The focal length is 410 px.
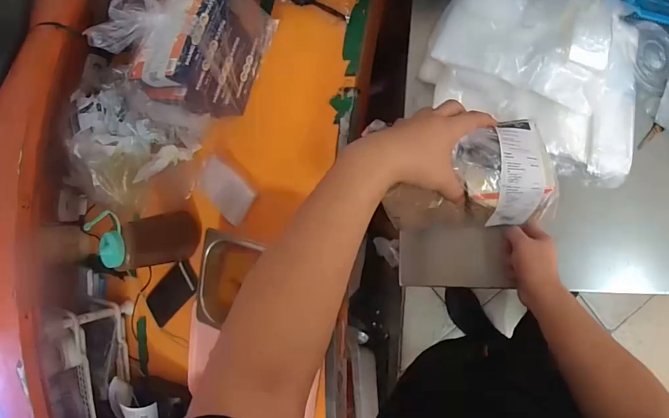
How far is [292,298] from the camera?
12.86 inches

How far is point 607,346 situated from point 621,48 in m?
0.483

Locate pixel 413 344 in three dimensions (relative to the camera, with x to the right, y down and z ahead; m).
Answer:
(0.287, 0.506, 1.439)

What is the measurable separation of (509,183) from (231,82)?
1.708ft

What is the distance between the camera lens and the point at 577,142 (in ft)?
1.706

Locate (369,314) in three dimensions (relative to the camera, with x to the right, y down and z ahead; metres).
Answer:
(0.125, 0.383, 1.448)

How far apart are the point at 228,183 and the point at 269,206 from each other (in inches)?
4.28

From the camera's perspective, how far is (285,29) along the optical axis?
0.751 metres

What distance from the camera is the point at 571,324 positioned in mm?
400

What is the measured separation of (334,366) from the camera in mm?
688

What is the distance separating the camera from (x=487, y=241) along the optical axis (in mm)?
587

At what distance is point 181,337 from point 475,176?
68.2 cm

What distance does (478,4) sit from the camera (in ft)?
1.762

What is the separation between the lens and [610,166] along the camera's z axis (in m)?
0.519

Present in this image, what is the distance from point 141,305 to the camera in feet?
2.878

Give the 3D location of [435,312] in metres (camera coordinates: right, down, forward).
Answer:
(0.373, 0.387, 1.451)
